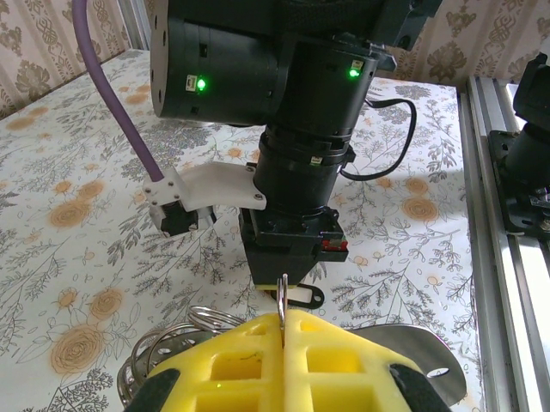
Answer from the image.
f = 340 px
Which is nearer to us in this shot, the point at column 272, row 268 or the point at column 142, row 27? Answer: The point at column 272, row 268.
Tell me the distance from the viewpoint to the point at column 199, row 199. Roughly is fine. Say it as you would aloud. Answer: Twenty-one centimetres.
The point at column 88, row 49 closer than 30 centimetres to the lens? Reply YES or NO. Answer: YES.
